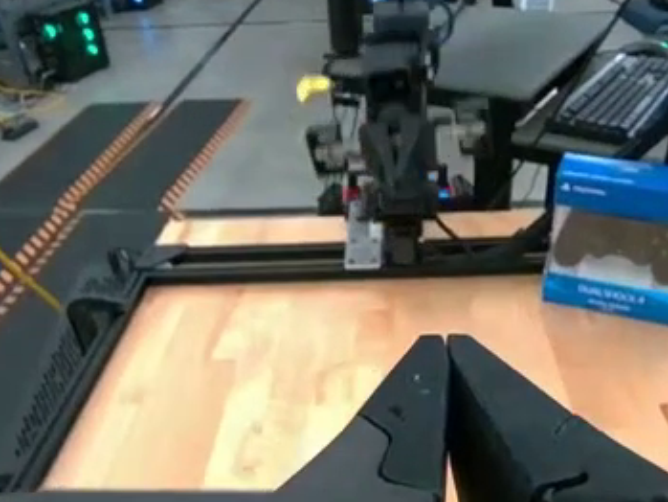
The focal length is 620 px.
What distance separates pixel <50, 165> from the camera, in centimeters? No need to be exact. Maybe 346cm.
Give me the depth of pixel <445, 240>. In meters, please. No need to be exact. That's 0.91m.
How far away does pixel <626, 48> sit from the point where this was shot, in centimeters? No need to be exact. Looks like 136cm.
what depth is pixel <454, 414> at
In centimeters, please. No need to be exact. Maybe 9cm.
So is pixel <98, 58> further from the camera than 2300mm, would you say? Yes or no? yes
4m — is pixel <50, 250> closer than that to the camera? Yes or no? yes
